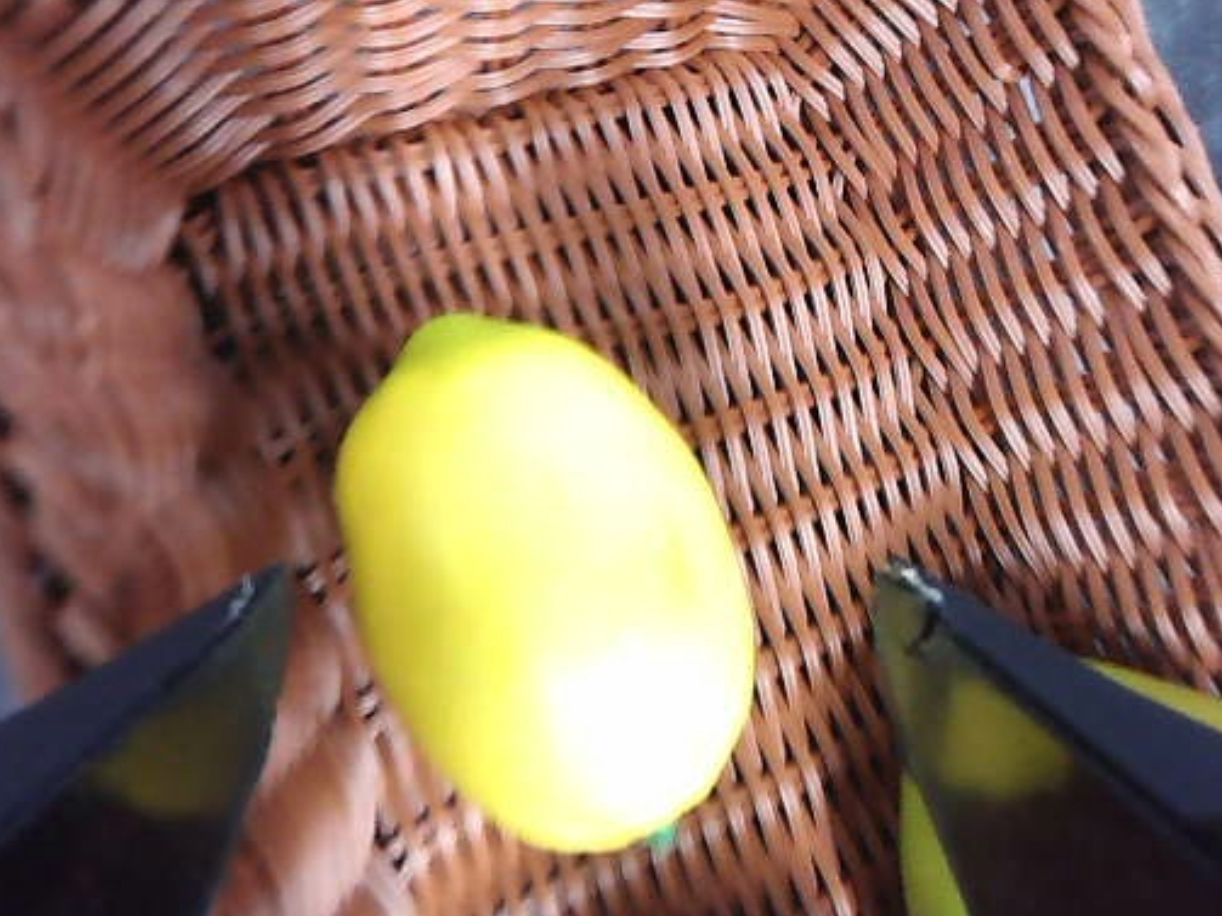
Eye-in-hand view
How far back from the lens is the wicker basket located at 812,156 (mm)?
I'd estimate 234 mm.
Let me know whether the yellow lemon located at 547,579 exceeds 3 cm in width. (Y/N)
Y
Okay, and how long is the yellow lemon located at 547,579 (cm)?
Roughly 8.0 cm at its longest.
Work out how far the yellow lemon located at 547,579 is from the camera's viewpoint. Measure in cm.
14.8 cm from the camera.
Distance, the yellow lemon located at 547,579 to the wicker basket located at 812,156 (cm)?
12.5 cm
